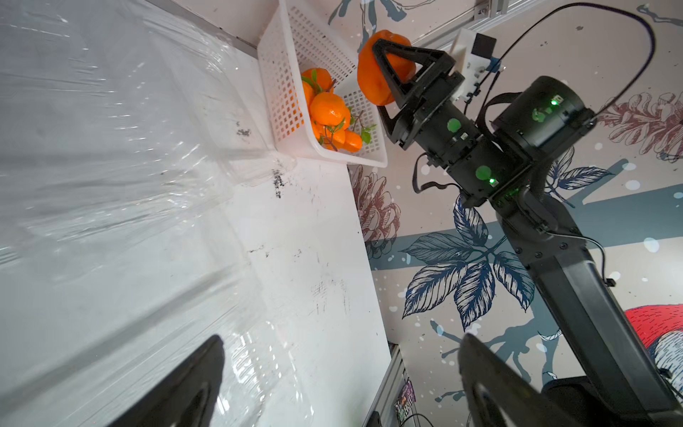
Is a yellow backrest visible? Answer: No.
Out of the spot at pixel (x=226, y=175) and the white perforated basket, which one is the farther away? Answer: The white perforated basket.
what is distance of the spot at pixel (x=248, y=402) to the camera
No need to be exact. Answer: 30 centimetres.
